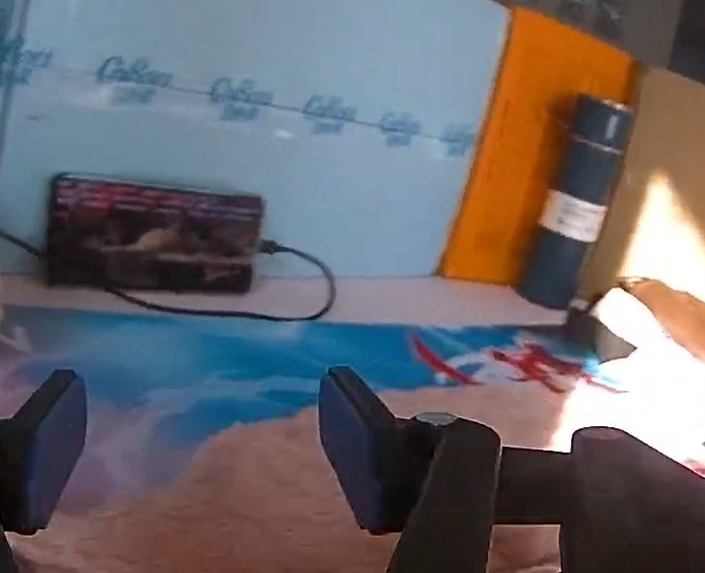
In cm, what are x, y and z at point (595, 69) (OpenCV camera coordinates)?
(27.2, -22.6, 77.5)

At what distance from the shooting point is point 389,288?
0.674 m

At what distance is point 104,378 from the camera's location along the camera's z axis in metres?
0.365

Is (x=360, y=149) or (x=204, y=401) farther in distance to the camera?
(x=360, y=149)

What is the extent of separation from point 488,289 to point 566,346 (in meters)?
0.145

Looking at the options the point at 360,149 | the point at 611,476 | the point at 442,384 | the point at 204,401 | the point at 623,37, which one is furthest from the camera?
the point at 623,37

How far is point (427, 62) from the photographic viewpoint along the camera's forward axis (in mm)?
628

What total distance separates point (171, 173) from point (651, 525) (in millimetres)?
454

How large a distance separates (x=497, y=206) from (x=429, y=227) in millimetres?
94

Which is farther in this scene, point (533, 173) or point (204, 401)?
point (533, 173)

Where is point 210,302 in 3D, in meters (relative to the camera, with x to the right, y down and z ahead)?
(-0.096, 0.011, 0.510)

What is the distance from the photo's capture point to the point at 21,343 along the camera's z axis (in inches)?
14.39

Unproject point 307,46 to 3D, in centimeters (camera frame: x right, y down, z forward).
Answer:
(-3.0, -17.4, 53.1)

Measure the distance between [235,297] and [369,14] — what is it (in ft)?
0.788

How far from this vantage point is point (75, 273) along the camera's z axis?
455 millimetres

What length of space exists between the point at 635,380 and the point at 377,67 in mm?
337

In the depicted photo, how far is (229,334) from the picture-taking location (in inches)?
18.46

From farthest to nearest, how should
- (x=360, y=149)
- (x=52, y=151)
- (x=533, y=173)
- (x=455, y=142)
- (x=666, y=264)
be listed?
(x=666, y=264) > (x=533, y=173) > (x=455, y=142) > (x=360, y=149) > (x=52, y=151)

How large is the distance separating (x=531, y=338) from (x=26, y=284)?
1.370 feet

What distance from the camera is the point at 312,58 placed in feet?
1.768

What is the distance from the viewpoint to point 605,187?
74.6 centimetres

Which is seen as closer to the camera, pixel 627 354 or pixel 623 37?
pixel 627 354

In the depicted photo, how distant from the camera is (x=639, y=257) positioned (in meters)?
0.843
